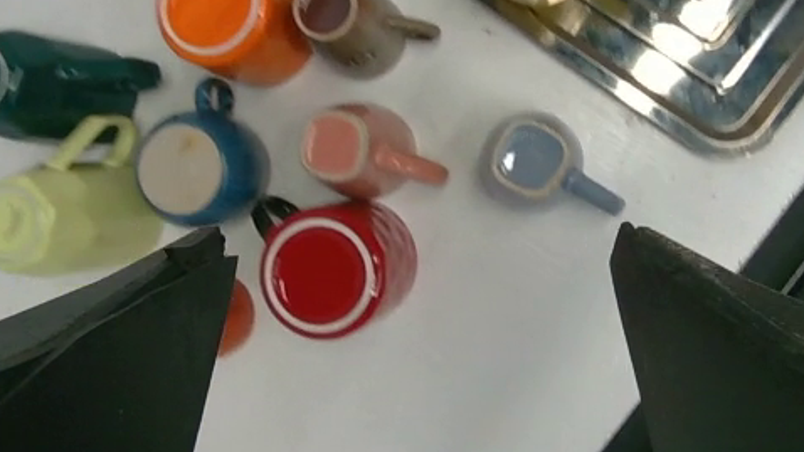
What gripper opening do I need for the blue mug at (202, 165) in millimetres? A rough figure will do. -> In reality, the blue mug at (202, 165) is 82 mm wide.
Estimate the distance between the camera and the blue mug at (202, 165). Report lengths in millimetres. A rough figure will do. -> The camera is separated from the blue mug at (202, 165) by 441 mm.
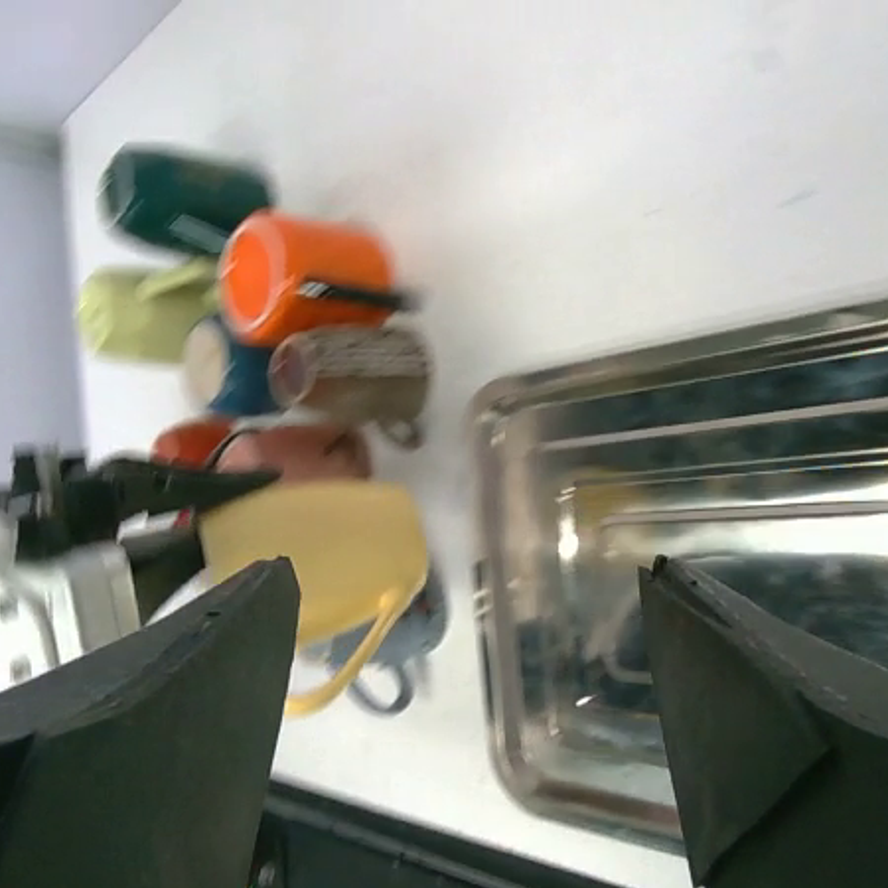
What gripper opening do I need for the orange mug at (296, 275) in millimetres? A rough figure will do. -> In reality, the orange mug at (296, 275) is 69 mm wide.
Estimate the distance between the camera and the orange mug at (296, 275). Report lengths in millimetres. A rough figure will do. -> The camera is separated from the orange mug at (296, 275) by 469 mm.
